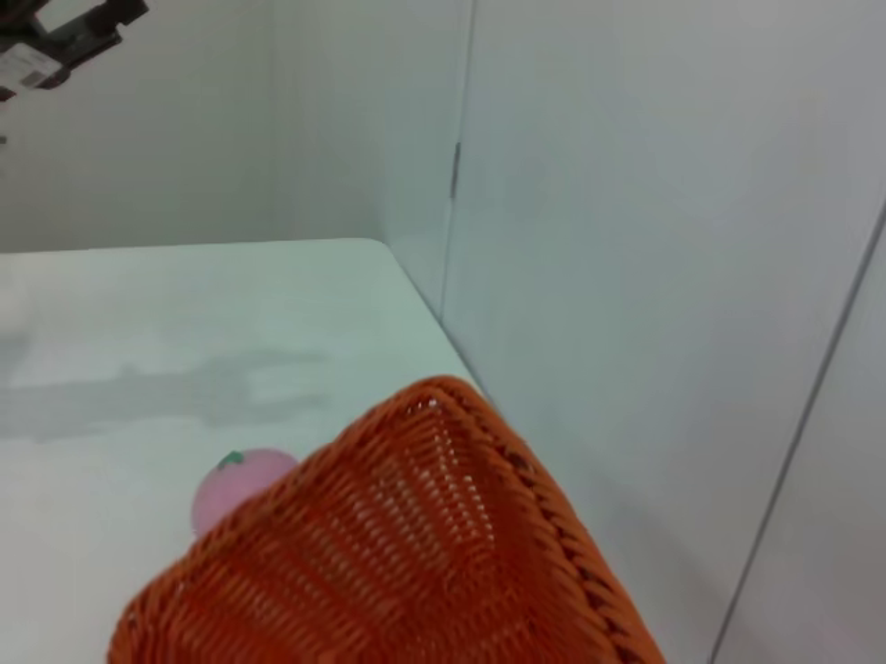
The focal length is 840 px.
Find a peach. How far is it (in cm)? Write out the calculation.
Pixel: (229, 487)
Endpoints: (191, 513), (277, 449)
Size in pixels = √((277 - 191)² + (513 - 449)²) = 107 px
Physical size ≈ 5.9 cm
Depth = focal length × physical size / size in pixels = 840 × 5.9 / 107 = 46.3 cm
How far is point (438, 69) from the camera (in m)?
0.686
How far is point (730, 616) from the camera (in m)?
0.398
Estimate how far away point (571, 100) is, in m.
0.497
